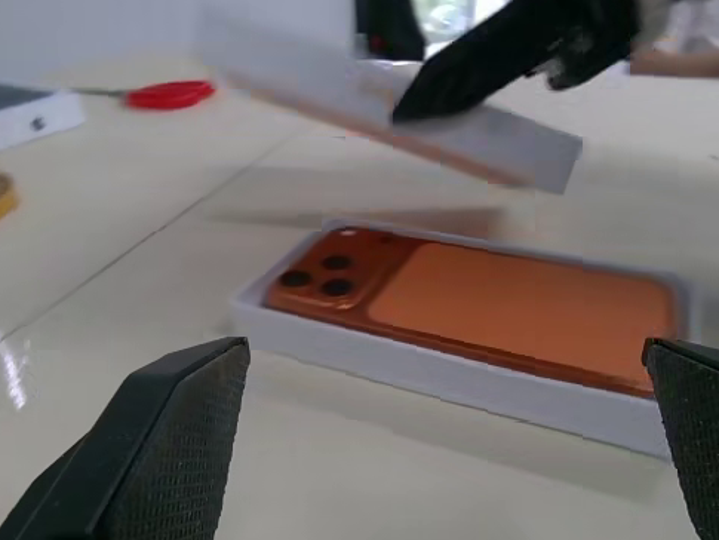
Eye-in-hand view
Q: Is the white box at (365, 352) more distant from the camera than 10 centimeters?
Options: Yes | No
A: Yes
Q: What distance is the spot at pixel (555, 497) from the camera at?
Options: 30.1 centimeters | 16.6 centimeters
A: 16.6 centimeters
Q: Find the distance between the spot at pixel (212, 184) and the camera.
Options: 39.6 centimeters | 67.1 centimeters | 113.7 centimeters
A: 39.6 centimeters
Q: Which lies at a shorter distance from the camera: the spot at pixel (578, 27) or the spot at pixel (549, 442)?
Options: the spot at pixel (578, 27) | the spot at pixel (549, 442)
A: the spot at pixel (549, 442)
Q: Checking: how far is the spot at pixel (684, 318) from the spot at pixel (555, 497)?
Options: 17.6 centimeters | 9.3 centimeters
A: 9.3 centimeters
